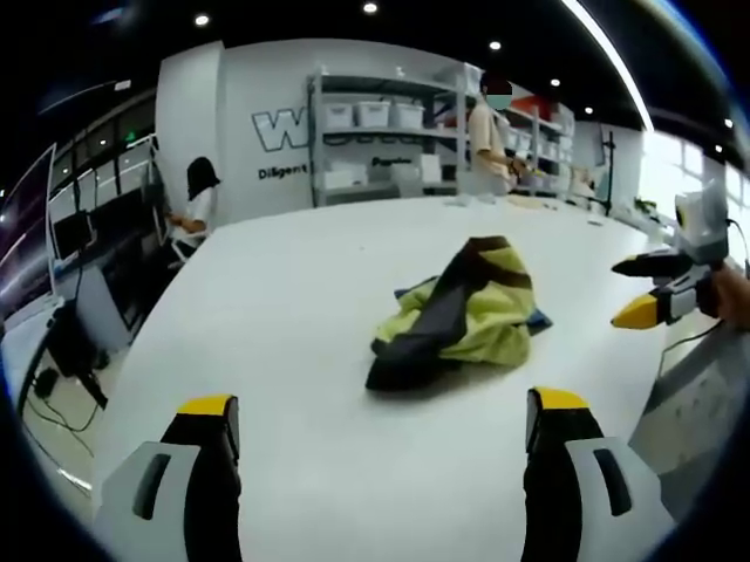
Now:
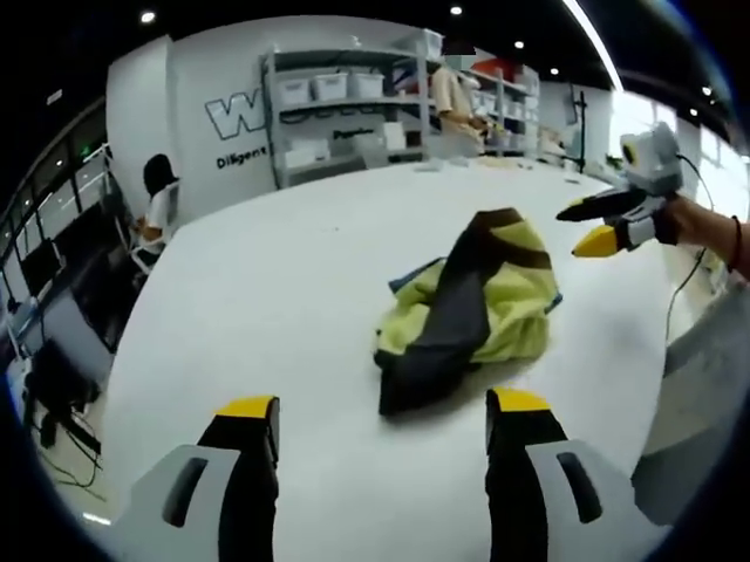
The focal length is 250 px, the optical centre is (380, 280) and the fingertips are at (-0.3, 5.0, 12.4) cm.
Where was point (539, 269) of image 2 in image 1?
[520, 289]
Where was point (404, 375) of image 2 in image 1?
[386, 359]
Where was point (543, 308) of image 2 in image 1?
[520, 323]
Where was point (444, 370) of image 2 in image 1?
[419, 358]
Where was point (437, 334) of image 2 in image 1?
[420, 328]
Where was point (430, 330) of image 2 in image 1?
[416, 326]
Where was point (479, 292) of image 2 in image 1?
[462, 301]
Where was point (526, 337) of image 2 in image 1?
[501, 346]
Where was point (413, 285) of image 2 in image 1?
[413, 294]
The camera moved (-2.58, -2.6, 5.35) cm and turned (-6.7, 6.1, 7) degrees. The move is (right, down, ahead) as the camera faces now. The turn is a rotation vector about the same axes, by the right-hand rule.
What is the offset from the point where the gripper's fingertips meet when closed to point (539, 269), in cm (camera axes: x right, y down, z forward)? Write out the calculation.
In image 1: (520, 289)
Lens distortion: too large to triangulate
Depth ≈ 19.4 cm
Right of the camera ≈ 14.5 cm
Down from the camera ≈ -1.0 cm
Offset = (right, down, depth) - fingertips = (14.5, -1.0, 19.4) - (-0.3, 5.0, 12.4) = (14.8, -6.0, 7.0) cm
Between the fingers? no
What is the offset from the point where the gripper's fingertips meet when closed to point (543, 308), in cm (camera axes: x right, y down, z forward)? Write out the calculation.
In image 1: (520, 323)
Lens distortion: too large to triangulate
Depth ≈ 18.3 cm
Right of the camera ≈ 14.2 cm
Down from the camera ≈ 2.4 cm
Offset = (right, down, depth) - fingertips = (14.2, 2.4, 18.3) - (-0.3, 5.0, 12.4) = (14.5, -2.6, 5.9) cm
Between the fingers? no
